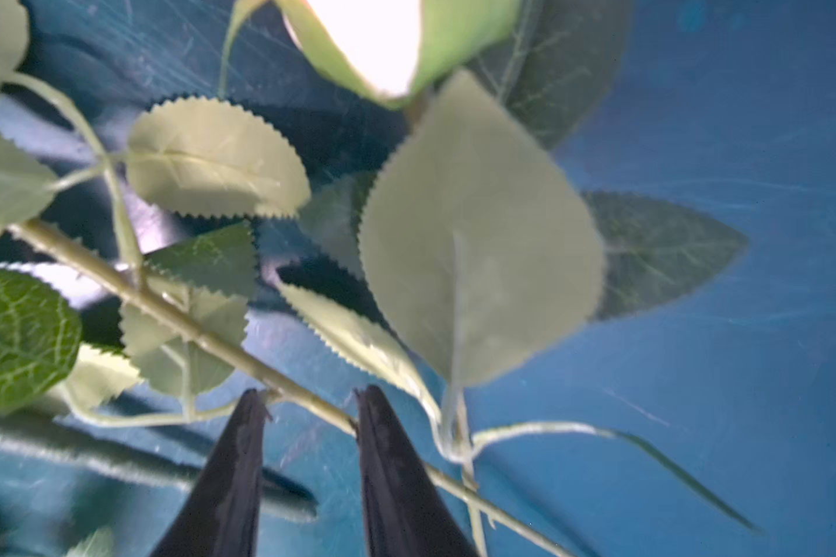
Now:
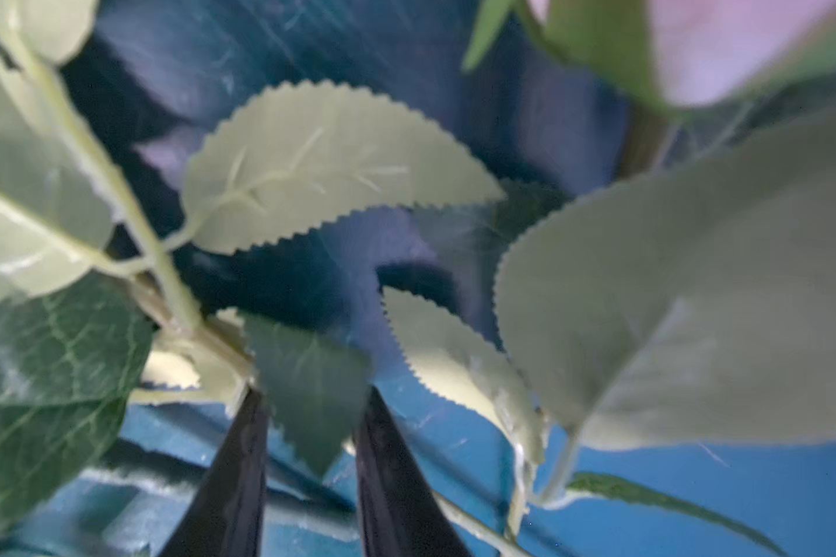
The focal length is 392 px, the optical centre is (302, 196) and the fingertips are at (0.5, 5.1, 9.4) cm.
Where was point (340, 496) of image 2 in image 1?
[292, 481]
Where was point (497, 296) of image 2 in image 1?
[366, 271]
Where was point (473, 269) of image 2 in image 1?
[353, 254]
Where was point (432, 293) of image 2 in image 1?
[322, 287]
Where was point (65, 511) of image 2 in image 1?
[46, 512]
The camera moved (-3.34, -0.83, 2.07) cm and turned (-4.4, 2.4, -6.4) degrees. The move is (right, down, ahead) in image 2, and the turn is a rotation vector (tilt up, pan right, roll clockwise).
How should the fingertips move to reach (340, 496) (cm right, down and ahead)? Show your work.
Match in image 1: (292, 481)
Lens distortion: small
With the camera's turn undone = (292, 481) rotated by (4.4, -2.4, 6.4) degrees = (248, 435)
Shift in x = 248 - 340 = -92 px
Pixels from centre = 248 - 302 = -54 px
Depth = (focal length · move right - pixels from centre · move ahead) / shift = (392 · (-3.34) - (-54) · 2.07) / (-92) = (-1309.28 - (-111.78)) / (-92) = -1197.5 / (-92) = 13.0 cm
Right of the camera ≈ 1.3 cm
Down from the camera ≈ 9.3 cm
From the fingertips = (right, down, depth) - fingertips = (1.3, 9.3, 13.0) - (0.5, 5.1, 9.4) = (0.8, 4.2, 3.6) cm
Between the fingers? no
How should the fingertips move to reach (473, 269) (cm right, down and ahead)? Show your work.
Match in image 1: (353, 254)
Lens distortion: small
With the camera's turn undone = (353, 254) rotated by (4.4, -2.4, 6.4) degrees = (331, 228)
Shift in x = 331 - 473 = -142 px
Pixels from centre = 331 - 302 = 29 px
Depth = (focal length · move right - pixels from centre · move ahead) / shift = (392 · (-3.34) - 29 · 2.07) / (-142) = (-1309.28 - 60.03) / (-142) = -1369.31 / (-142) = 9.6 cm
Right of the camera = (x - centre x) · depth / focal length = (473 - 302) · 9.6 / 392 = 4.2 cm
Down from the camera = (y - centre y) · depth / focal length = (269 - 196) · 9.6 / 392 = 1.8 cm
From the fingertips = (right, down, depth) - fingertips = (4.2, 1.8, 9.6) - (0.5, 5.1, 9.4) = (3.7, -3.3, 0.2) cm
Between the fingers? no
